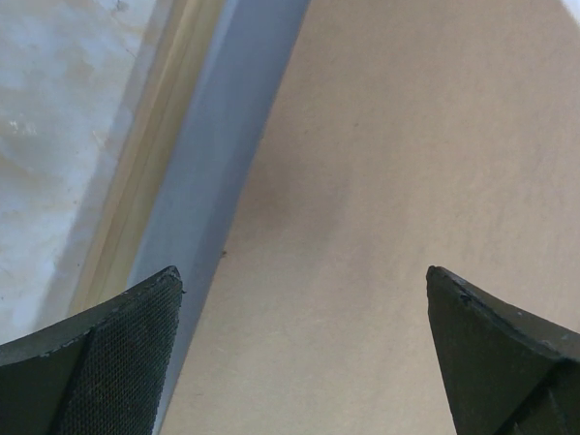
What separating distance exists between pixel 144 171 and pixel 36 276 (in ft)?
0.213

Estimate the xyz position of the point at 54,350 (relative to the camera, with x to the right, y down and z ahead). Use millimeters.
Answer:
(-44, 25, 78)

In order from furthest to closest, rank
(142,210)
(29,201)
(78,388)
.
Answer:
1. (142,210)
2. (29,201)
3. (78,388)

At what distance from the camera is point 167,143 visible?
204 millimetres

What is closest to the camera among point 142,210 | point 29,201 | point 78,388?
point 78,388

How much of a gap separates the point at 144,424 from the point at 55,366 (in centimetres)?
5.0

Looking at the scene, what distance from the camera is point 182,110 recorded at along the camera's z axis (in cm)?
20.4

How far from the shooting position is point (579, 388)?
0.210ft

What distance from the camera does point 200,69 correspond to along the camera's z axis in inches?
8.08

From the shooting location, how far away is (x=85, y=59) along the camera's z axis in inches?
6.89

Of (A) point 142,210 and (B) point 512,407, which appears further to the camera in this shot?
(A) point 142,210

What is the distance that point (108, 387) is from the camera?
9.5 cm

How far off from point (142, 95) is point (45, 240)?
0.076 metres

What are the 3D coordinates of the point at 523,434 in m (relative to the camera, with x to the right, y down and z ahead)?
(0.047, 0.043, 0.081)

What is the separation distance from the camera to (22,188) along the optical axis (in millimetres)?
173

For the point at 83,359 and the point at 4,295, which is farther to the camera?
the point at 4,295

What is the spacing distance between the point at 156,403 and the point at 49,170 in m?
0.109

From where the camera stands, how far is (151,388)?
119 mm

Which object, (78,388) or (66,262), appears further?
(66,262)

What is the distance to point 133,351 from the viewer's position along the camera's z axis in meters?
0.107

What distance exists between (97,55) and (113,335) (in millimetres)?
131

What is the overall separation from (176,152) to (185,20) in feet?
0.199

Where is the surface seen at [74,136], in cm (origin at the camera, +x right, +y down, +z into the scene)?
(-9.1, -3.4, 17.9)
